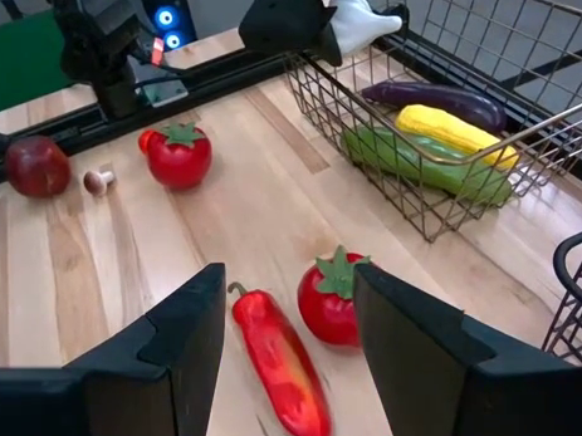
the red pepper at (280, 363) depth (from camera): 11 inches
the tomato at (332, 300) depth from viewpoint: 11 inches
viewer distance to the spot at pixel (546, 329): 12 inches
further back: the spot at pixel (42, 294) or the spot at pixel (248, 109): The spot at pixel (248, 109)
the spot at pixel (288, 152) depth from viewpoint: 18 inches
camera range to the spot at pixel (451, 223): 15 inches
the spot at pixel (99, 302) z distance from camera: 14 inches
